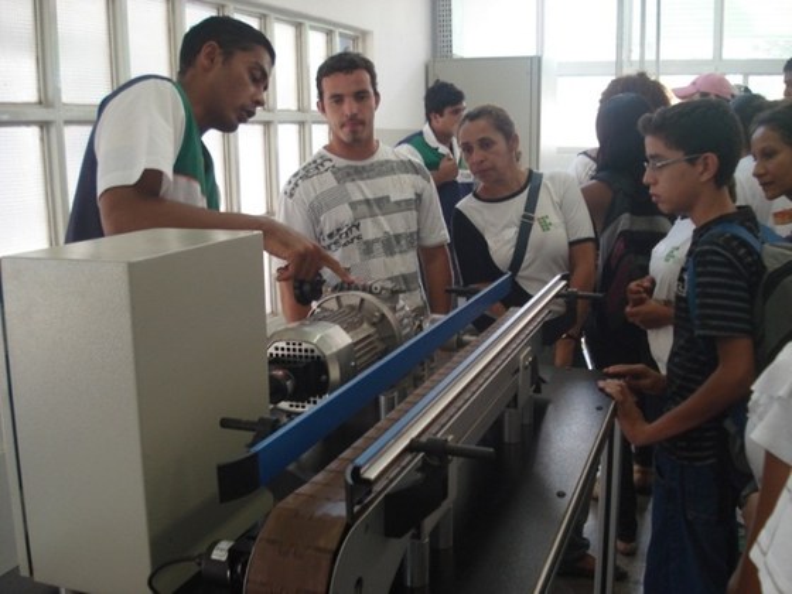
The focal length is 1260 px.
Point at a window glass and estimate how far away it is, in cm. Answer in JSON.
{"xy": [286, 65], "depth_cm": 495.2}
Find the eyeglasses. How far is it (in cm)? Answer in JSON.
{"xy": [669, 161], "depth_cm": 261.0}
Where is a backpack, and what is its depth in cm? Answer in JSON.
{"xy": [622, 269], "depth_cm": 327.6}
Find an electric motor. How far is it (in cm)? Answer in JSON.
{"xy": [335, 344], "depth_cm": 217.0}
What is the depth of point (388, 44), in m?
6.095
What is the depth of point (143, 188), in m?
2.209
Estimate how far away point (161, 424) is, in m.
1.755
